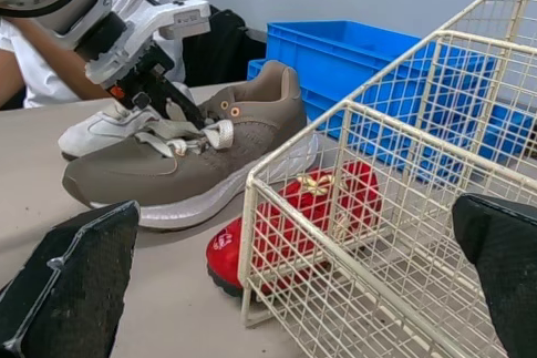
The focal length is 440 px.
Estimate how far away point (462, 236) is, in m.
0.096
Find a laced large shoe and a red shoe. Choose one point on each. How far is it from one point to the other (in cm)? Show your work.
Laced large shoe: pixel (185, 172), depth ≈ 36.0 cm
Red shoe: pixel (310, 192), depth ≈ 30.8 cm
Difference in the image plane ≈ 9.9 cm
Depth difference = 36.0 − 30.8 = 5.2 cm
Straight-line distance = √(difference in the image plane² + depth difference²) = √(9.9² + 5.2²) = 11.2 cm
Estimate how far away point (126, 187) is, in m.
0.346
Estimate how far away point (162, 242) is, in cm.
35.5
